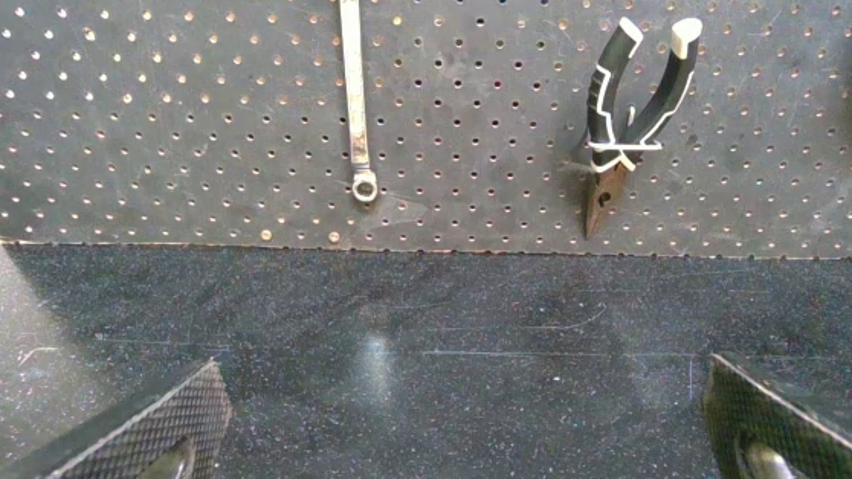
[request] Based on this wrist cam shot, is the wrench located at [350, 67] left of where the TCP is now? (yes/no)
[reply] yes
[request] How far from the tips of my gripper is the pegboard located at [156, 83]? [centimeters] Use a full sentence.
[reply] The pegboard located at [156, 83] is located 32.4cm from the end effector's fingertips.
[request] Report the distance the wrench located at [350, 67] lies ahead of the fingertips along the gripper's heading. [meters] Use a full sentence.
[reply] Moving straight along its axis, the tool tip reaches the level of the wrench located at [350, 67] after 0.248m.
